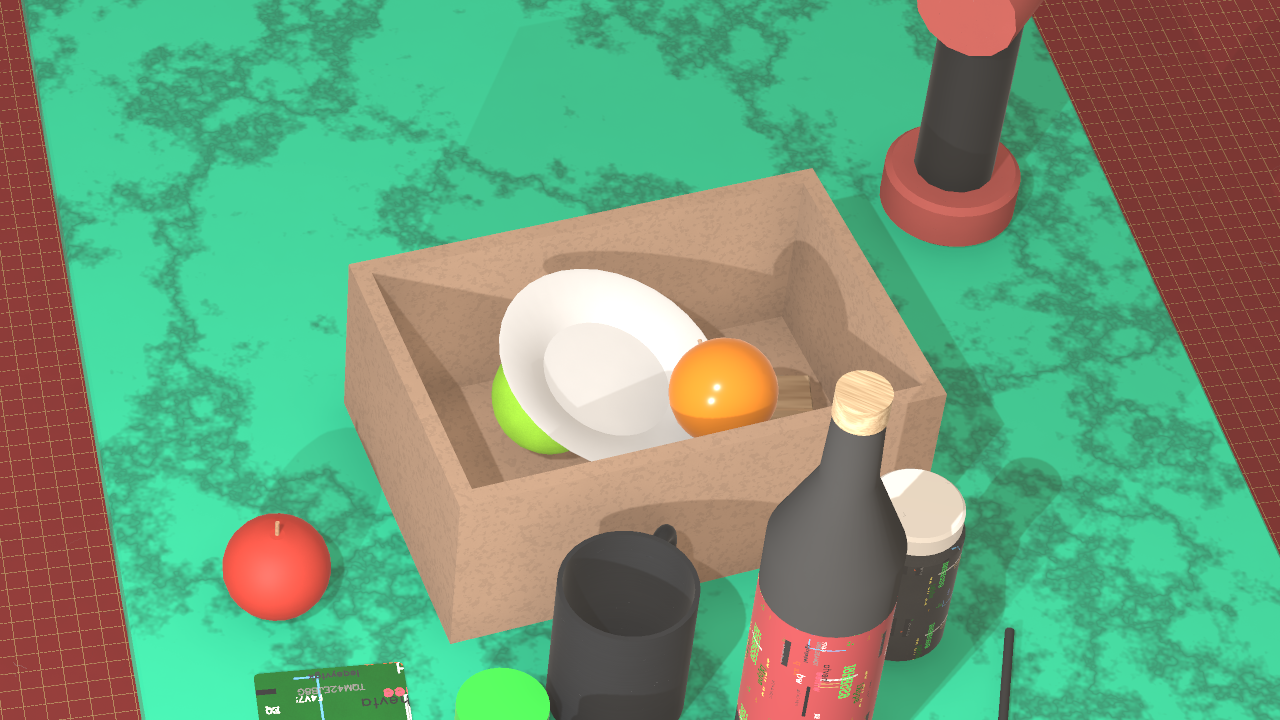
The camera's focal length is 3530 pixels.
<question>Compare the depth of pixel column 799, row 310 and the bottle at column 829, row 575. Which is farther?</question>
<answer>pixel column 799, row 310</answer>
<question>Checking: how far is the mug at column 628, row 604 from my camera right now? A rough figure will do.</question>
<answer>2.0 m</answer>
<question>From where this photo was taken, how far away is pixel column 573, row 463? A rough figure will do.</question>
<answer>2.1 m</answer>
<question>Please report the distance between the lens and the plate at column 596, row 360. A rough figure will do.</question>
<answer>2.1 m</answer>
